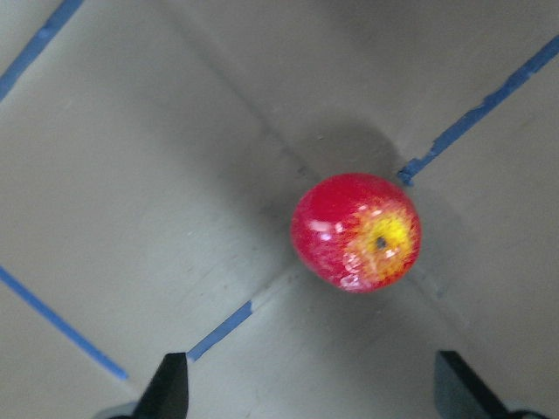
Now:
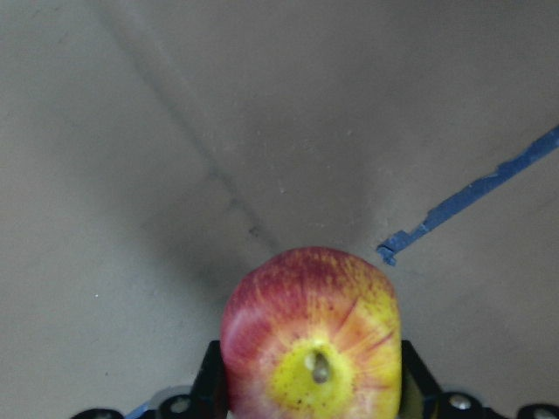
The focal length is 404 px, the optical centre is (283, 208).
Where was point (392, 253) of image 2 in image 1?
[410, 176]
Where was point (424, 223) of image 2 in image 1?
[431, 149]
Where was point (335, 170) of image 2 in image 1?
[358, 117]
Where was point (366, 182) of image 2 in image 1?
[382, 123]
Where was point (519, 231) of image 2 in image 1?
[507, 148]
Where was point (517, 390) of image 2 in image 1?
[522, 278]
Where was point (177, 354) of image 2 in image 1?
[252, 273]
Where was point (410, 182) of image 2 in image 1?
[416, 119]
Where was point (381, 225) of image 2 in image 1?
[397, 155]
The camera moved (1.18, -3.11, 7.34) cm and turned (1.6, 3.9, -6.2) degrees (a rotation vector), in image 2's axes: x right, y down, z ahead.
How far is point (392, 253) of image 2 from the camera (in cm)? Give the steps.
In image 1: (410, 176)
Lens distortion: small
Without the rotation = (410, 176) rotated by (-1.6, -3.9, 6.2) degrees = (382, 200)
Parallax in y = 200 - 253 = -53 px
Pixels from centre = 200 - 208 = -8 px
Depth = (focal length × move down - pixels from centre × move ahead) / parallax = (404 × (-3.11) - (-8) × 7.34) / (-53) = (-1256.44 - (-58.72)) / (-53) = -1197.72 / (-53) = 22.6 cm
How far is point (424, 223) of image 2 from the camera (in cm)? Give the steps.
In image 1: (431, 149)
Lens distortion: small
Without the rotation = (431, 149) rotated by (-1.6, -3.9, 6.2) degrees = (405, 176)
Parallax in y = 176 - 223 = -47 px
Pixels from centre = 176 - 208 = -32 px
Depth = (focal length × move down - pixels from centre × move ahead) / parallax = (404 × (-3.11) - (-32) × 7.34) / (-47) = (-1256.44 - (-234.88)) / (-47) = -1021.56 / (-47) = 21.7 cm
